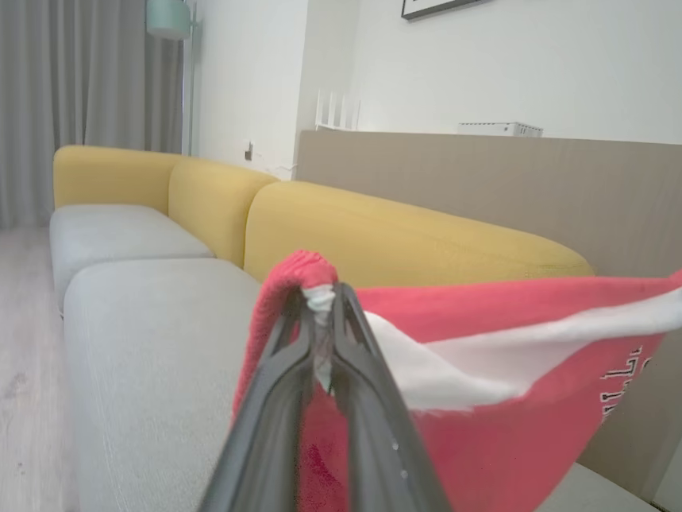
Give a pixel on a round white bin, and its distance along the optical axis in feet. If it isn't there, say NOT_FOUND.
NOT_FOUND
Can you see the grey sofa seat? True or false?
True
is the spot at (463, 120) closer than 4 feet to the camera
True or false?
False
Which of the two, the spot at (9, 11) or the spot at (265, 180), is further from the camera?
The spot at (9, 11)
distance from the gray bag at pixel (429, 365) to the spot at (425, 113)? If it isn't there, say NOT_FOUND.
NOT_FOUND
